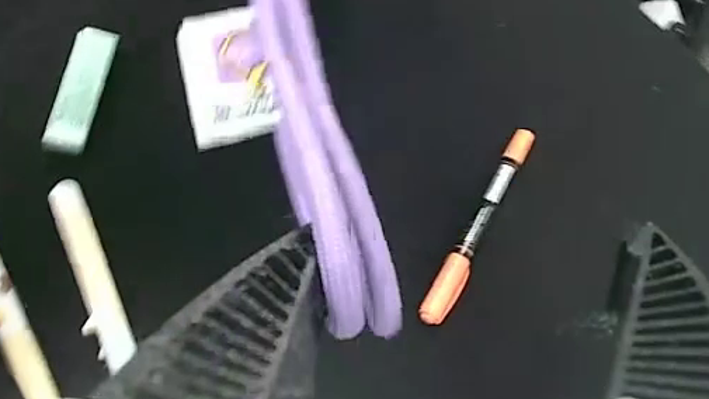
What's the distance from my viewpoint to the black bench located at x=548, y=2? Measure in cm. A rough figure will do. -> about 44 cm
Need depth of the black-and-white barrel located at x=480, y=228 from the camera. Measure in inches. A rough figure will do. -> about 14 in
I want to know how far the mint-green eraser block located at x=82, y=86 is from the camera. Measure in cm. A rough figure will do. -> about 31 cm
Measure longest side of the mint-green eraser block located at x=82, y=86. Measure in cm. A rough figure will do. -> about 6 cm
